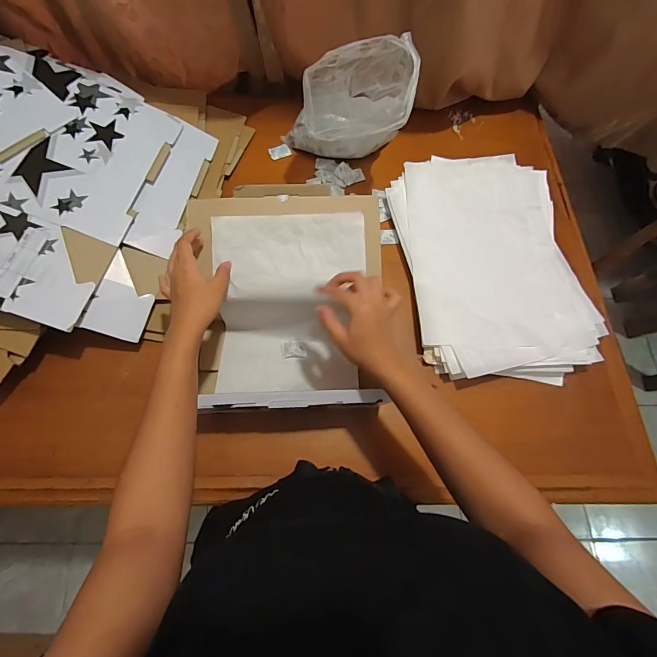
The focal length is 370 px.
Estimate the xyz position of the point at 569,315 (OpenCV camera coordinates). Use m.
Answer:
(0.370, -0.026, 0.625)

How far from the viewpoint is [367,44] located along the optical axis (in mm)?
475

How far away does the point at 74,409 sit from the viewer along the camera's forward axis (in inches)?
21.72

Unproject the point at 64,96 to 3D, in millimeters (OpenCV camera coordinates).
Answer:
(-450, -394, 547)

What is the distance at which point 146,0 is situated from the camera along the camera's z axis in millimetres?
536

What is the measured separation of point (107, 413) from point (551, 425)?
68.2cm

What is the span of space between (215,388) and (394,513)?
290mm

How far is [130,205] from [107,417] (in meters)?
0.34

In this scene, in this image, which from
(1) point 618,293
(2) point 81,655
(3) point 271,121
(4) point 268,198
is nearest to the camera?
(2) point 81,655

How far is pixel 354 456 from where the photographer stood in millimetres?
553

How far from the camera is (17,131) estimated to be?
0.51 metres

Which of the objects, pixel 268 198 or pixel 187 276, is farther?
pixel 268 198

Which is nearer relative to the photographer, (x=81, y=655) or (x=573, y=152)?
(x=81, y=655)

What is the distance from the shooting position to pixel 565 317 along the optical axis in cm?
62.3

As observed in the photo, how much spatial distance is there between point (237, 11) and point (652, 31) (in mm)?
685

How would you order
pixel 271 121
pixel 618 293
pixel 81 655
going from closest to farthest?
pixel 81 655 → pixel 271 121 → pixel 618 293

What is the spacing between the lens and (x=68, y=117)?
54.3 cm

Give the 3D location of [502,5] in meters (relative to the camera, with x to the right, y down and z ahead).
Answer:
(0.269, -0.511, 0.570)

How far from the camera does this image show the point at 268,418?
0.69 meters

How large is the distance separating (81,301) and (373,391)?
433 mm

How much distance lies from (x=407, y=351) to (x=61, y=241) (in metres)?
0.56

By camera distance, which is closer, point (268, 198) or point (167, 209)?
point (268, 198)

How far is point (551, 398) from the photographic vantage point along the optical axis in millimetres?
625
